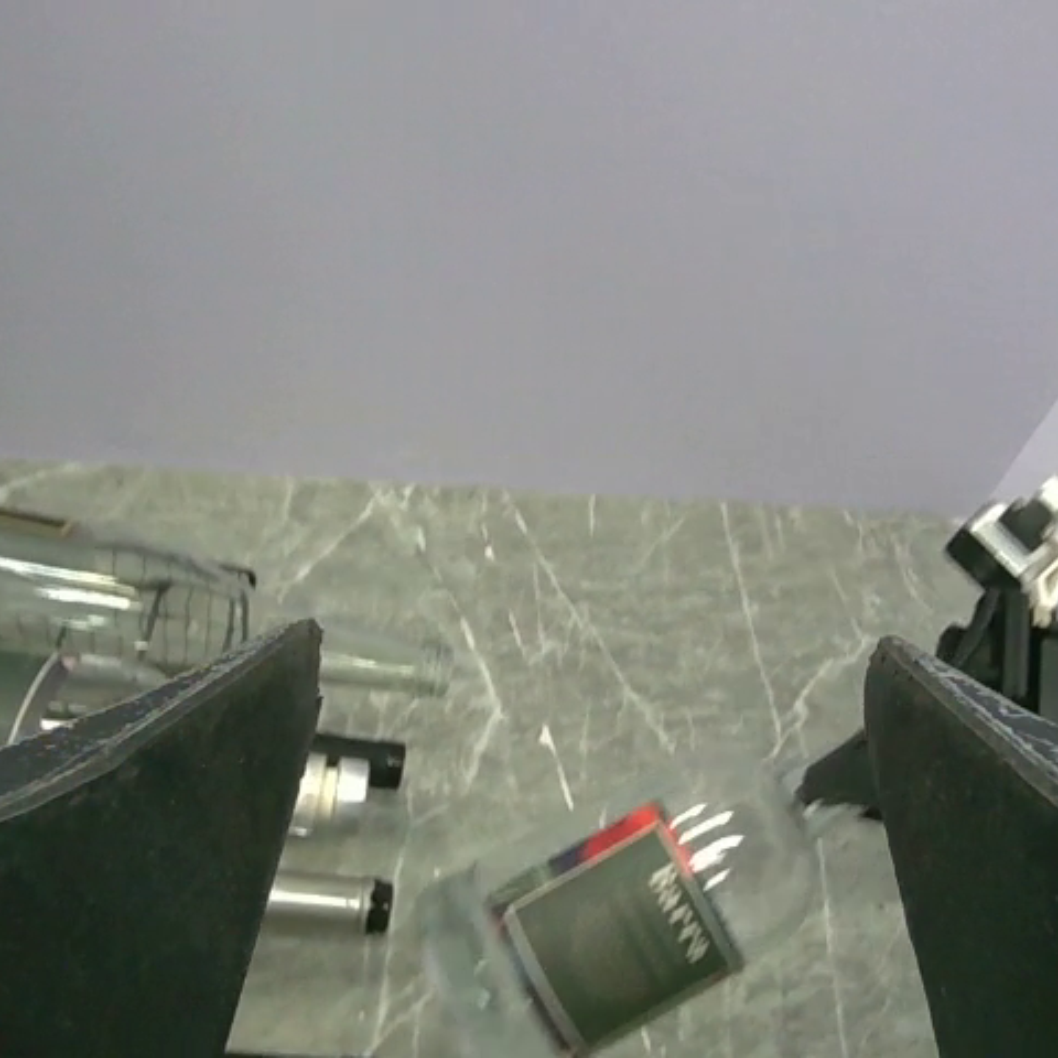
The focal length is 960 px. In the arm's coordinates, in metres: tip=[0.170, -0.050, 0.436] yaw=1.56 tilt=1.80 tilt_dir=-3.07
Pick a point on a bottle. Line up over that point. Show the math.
Bottle: pixel (616, 909)
Spot straight below the gripper: below the image
Offset right in the image ~ 0.079 m
Offset up in the image ~ 0.097 m
Image right, in the arm's axes = (cos(yaw), sin(yaw)) = (cos(1.56), sin(1.56)) = (0.011, 1.000)
Image up, in the arm's axes = (-sin(yaw), cos(yaw)) = (-1.000, 0.011)
Move = offset right * image right + offset up * image up = 0.079 * (0.011, 1.000) + 0.097 * (-1.000, 0.011) = (-0.096, 0.080) m
Target = tip + move = (0.170, -0.050) + (-0.096, 0.080) = (0.074, 0.030) m
Length of the move = sqrt((-0.096)**2 + 0.080**2) = 0.125 m
Lined up before moving (within 0.02 m)? 0.125 >= 0.02, so no
